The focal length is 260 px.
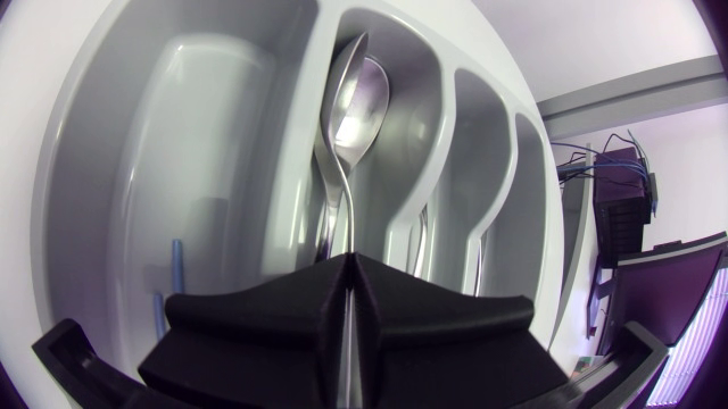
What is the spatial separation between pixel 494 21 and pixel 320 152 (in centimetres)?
53.4

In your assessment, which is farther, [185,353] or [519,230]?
[519,230]

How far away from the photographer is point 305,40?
0.080 m

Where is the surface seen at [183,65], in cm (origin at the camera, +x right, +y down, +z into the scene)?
(-8.9, -6.6, 10.2)

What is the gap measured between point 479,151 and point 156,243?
188 millimetres

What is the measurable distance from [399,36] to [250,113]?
0.269 feet

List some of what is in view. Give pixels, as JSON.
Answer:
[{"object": "grey plastic organizer", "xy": [115, 149]}, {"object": "metal spoon", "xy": [350, 114]}]

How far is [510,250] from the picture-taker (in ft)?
0.582

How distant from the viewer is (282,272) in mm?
69

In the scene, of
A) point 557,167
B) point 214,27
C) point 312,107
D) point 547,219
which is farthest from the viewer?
point 557,167

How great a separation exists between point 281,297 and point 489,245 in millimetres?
192

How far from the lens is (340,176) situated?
119 mm

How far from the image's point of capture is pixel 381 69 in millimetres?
126

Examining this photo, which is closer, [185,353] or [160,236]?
[185,353]

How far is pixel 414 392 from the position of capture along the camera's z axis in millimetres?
31

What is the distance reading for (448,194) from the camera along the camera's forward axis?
0.547ft

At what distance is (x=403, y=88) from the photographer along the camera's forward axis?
0.125 m

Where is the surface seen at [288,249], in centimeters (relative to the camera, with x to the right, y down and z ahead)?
(-1.8, 1.6, 7.1)
